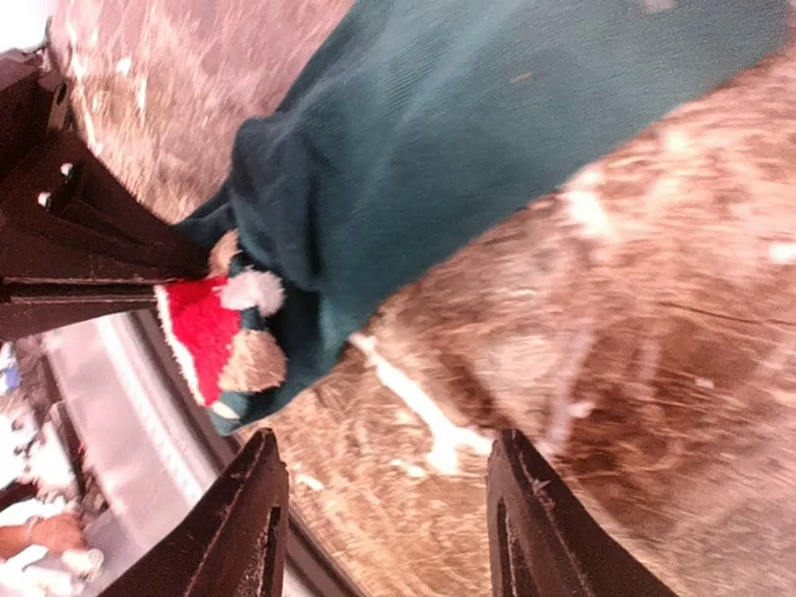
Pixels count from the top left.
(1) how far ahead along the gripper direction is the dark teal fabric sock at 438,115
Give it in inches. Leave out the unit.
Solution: 2
